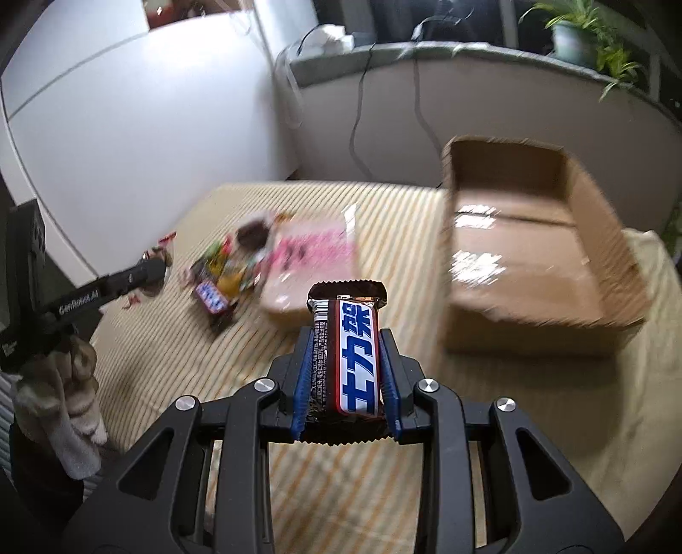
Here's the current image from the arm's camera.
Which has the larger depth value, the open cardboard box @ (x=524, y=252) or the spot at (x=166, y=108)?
The spot at (x=166, y=108) lies farther out.
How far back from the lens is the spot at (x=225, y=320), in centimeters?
Around 24.0 centimeters.
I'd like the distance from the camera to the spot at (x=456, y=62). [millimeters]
It's roughly 379 millimeters from the lens.
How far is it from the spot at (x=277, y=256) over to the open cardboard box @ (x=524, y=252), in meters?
I'd say 0.242 meters.
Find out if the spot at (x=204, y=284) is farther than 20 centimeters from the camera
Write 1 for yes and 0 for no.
1
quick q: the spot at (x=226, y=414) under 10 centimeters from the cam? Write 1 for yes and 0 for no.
1
